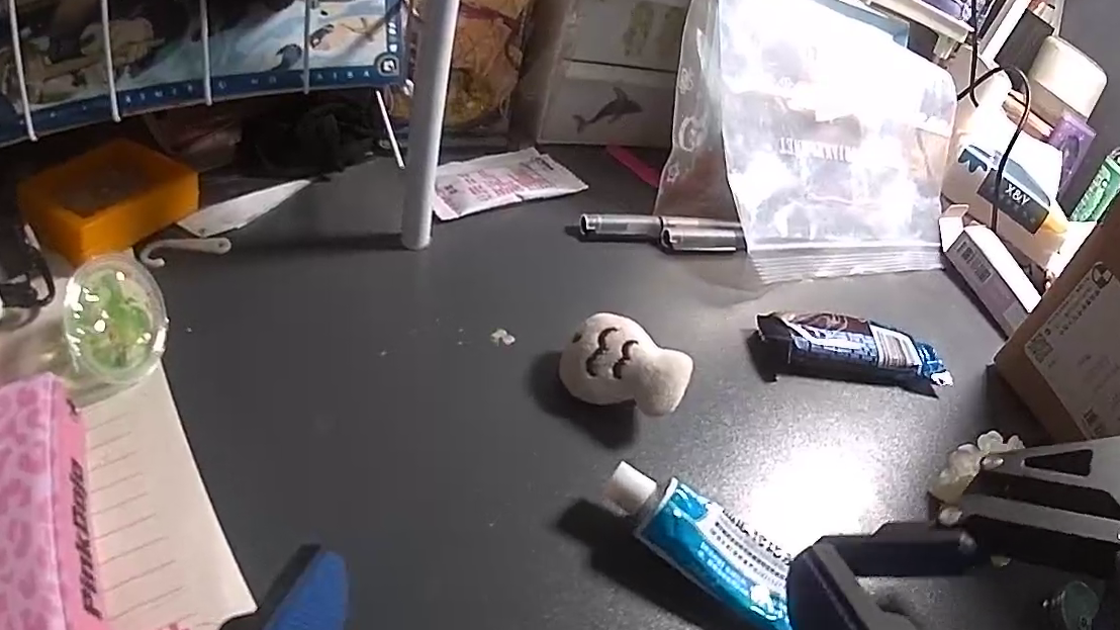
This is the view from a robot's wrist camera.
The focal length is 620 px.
Q: If I want to set a napkin beside the white plush toy at (622, 370) on the side facing the dark snack bar at (849, 350), which side of the white plush toy at (622, 370) is that in the image, left or right? Answer in JSON.
A: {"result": "right"}
Q: With pixel x increasing to the right, is the image centre's x minus the orange box at (106, 198)'s x-coordinate negative or positive? Answer in JSON.
A: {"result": "positive"}
Q: Which one, the white plush toy at (622, 370) or the dark snack bar at (849, 350), is not the leftmost of the two? Answer in JSON.
A: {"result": "the dark snack bar"}
